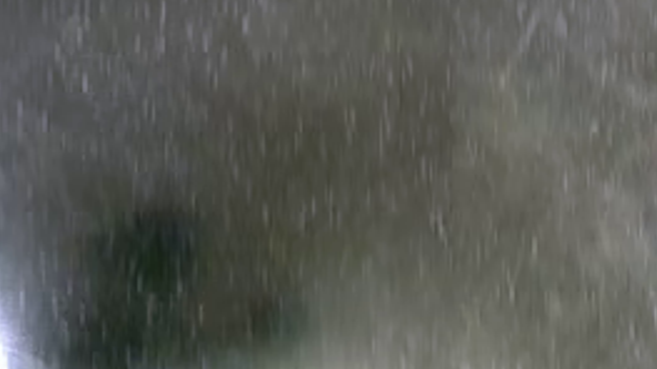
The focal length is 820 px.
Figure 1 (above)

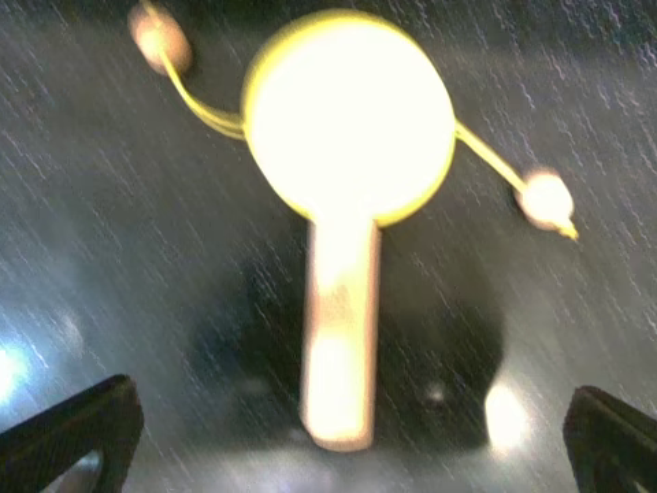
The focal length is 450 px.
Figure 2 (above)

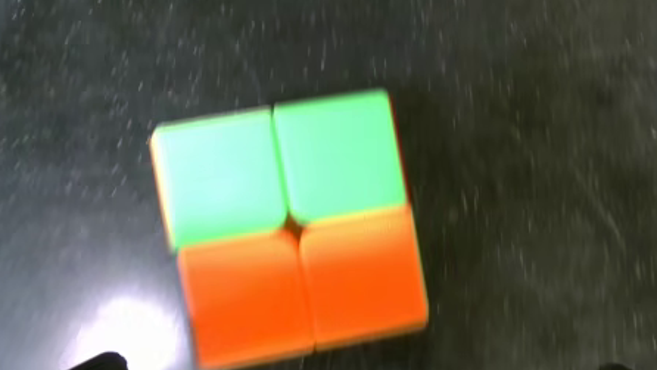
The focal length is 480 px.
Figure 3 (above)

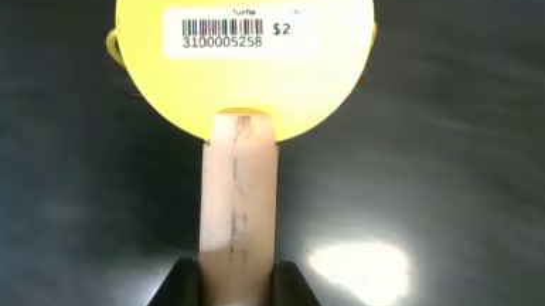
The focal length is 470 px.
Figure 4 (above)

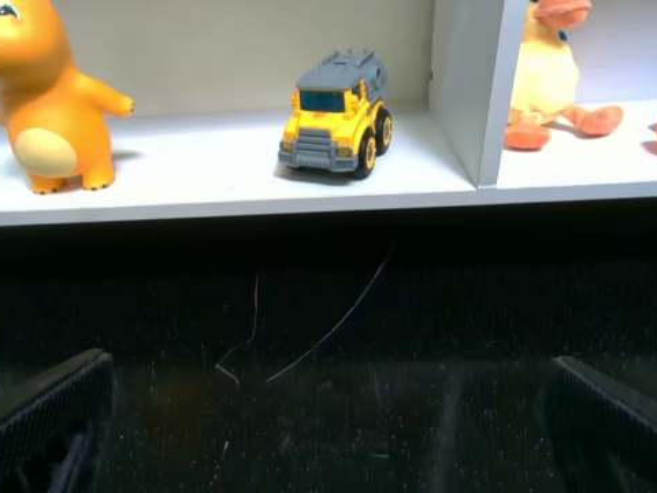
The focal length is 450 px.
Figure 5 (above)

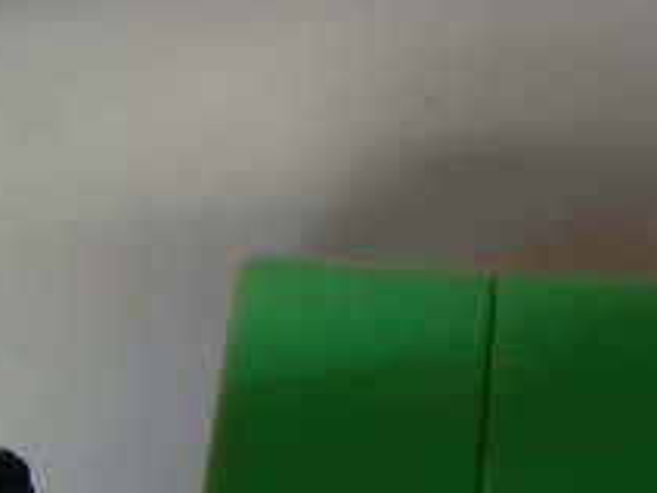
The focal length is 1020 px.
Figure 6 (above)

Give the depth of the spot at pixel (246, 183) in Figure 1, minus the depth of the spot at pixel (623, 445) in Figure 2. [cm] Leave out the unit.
14.9
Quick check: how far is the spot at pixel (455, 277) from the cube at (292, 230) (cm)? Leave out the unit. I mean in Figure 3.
6.7
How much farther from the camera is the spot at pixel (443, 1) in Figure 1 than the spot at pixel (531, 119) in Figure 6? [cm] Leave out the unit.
8.2
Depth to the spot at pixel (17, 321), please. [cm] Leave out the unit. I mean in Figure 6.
17.3
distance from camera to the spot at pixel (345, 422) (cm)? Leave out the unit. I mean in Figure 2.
10.6
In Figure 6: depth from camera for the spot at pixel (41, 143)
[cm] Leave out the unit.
17.9
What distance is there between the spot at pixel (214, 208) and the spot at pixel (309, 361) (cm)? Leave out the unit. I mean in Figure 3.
6.6
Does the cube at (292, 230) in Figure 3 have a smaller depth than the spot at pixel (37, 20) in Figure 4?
yes
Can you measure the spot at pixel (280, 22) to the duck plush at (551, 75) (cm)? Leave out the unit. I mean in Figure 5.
23.7
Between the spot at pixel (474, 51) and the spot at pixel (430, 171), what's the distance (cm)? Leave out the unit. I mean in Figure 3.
4.1
